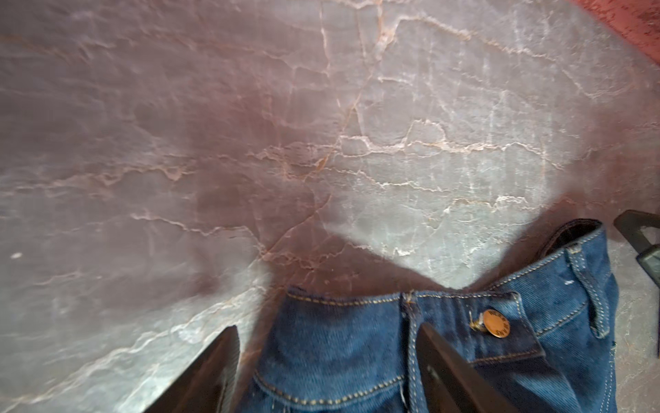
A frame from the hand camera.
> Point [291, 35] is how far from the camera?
0.119 meters.
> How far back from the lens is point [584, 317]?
It's roughly 0.167 meters from the lens.
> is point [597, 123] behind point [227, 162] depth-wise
yep
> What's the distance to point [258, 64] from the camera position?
0.114 meters, roughly.
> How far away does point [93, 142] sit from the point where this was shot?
0.094 meters or so.
